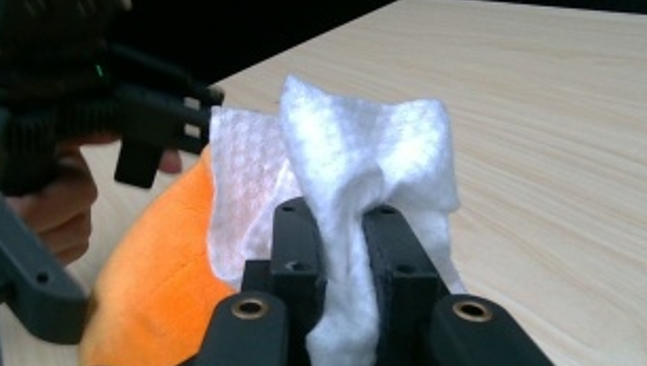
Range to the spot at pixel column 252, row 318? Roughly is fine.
65 mm
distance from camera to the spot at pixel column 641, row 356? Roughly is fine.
196 mm
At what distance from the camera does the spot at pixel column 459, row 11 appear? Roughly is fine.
577 mm
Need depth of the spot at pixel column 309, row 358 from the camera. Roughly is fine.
77 mm
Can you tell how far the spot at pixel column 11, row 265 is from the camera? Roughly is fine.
108 mm
